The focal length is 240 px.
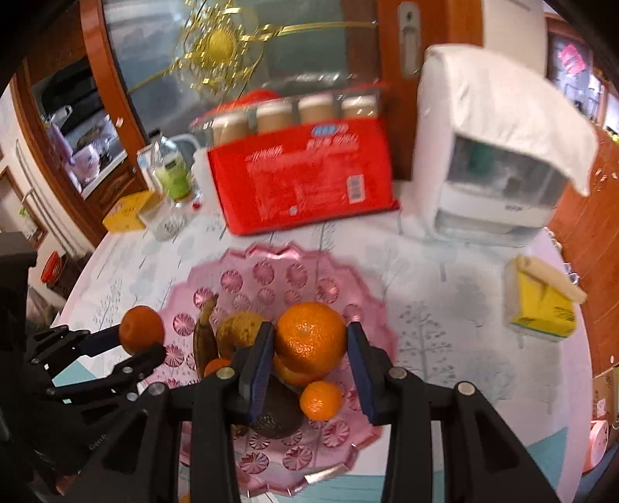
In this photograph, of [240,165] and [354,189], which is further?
[354,189]

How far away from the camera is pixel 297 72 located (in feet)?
1.13

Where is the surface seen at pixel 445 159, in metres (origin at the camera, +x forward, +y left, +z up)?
(0.231, -0.164, 0.130)

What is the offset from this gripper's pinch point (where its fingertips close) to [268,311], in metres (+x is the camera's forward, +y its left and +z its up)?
(0.164, 0.054, -0.021)

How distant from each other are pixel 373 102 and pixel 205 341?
1.286 ft

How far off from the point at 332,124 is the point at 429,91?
0.15 meters

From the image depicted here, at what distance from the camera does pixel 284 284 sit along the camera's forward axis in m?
0.29

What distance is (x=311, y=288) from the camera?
0.28 metres

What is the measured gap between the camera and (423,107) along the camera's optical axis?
257 millimetres

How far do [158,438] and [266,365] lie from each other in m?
0.06

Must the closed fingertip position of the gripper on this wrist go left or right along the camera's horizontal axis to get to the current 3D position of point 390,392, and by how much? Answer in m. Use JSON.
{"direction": "right", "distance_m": 0.027}

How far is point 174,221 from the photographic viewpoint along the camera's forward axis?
16.44 inches

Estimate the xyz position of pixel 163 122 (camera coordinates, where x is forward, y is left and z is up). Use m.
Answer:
(0.435, 0.376, 0.368)

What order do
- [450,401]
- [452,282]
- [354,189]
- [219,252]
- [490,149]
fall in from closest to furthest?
[450,401]
[490,149]
[452,282]
[354,189]
[219,252]

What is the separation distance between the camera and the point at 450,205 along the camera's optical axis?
0.27m

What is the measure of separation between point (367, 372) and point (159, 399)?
7.5 centimetres

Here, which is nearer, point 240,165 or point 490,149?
point 490,149

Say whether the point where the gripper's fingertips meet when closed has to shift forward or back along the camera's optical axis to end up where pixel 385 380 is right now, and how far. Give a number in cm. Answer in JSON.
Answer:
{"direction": "back", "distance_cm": 5.4}

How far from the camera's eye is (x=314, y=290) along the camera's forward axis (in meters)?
0.28

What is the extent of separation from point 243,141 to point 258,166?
0.140 ft

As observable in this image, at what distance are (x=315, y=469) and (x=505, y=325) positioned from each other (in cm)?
30.0

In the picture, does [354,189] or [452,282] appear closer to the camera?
[452,282]

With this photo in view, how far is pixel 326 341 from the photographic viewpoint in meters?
0.11

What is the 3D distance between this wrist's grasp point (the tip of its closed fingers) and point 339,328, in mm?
21

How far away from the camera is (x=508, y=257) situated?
30.4cm

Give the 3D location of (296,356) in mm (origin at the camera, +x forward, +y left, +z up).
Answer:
(108, 7, -44)

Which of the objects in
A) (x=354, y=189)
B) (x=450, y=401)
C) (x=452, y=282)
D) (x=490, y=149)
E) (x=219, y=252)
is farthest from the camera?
(x=219, y=252)
